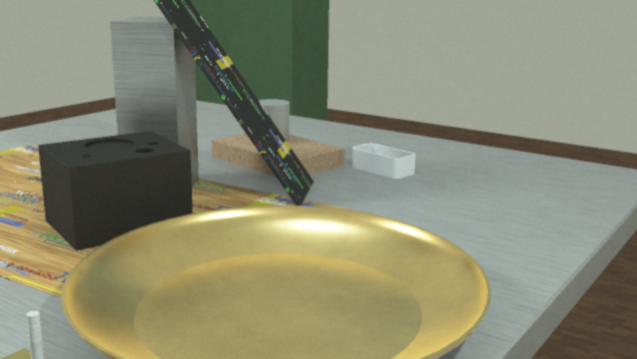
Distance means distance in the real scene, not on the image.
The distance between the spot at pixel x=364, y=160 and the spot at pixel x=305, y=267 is 27 cm.
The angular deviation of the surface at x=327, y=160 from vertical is 0 deg.
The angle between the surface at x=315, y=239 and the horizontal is 25 deg.
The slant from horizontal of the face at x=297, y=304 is 0 deg.
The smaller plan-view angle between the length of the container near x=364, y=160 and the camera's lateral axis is 45 deg.
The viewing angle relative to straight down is 73 deg.
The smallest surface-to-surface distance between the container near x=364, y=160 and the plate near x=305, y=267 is 19 cm.
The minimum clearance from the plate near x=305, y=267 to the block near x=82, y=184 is 4 cm.
